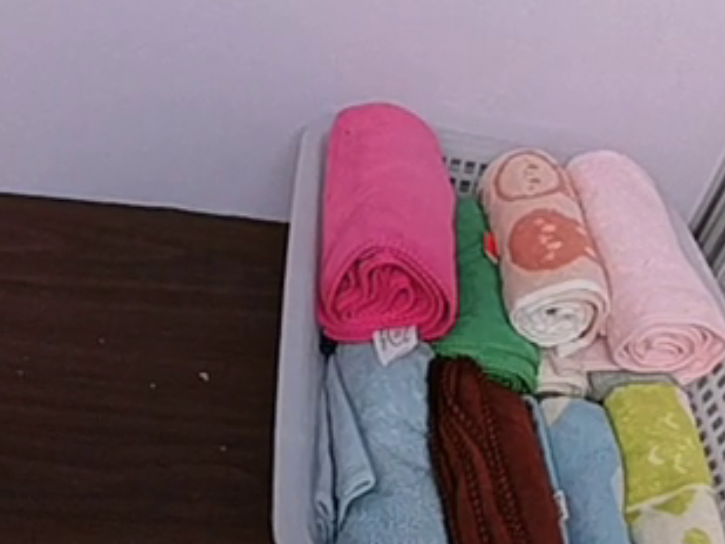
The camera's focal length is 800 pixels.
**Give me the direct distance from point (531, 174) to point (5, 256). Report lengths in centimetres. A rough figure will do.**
36

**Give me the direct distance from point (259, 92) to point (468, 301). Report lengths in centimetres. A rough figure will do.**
21

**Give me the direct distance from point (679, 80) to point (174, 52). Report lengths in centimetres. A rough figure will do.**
35

